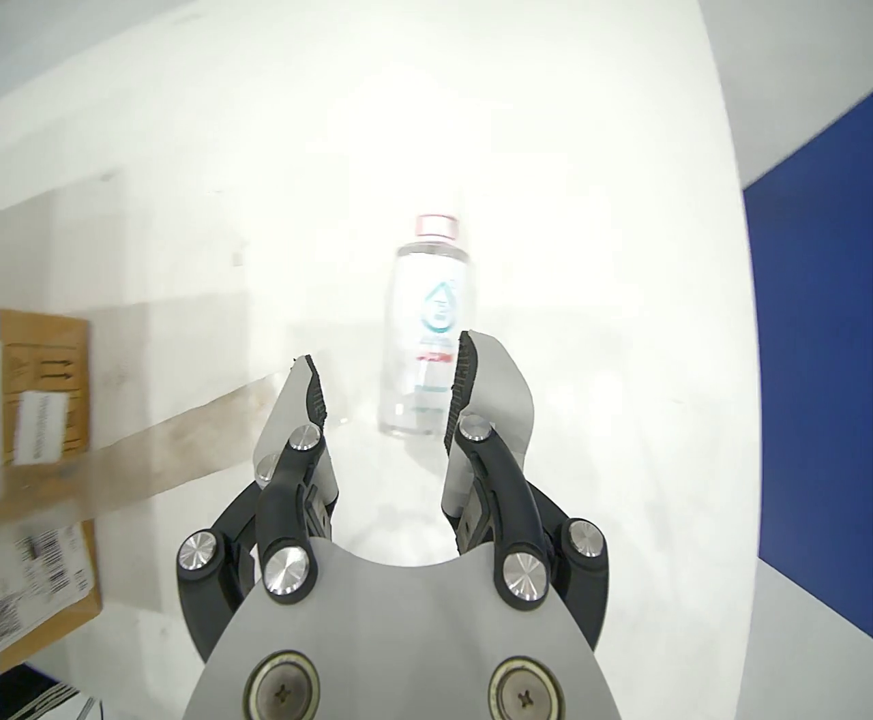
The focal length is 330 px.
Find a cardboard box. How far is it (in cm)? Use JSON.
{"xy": [43, 351], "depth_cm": 21.4}
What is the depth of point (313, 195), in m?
0.215
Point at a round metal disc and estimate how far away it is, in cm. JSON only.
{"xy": [198, 548], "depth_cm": 7.0}
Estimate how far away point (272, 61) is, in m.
0.228
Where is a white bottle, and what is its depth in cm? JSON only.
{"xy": [428, 308], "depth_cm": 15.3}
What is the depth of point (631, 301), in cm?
17.1
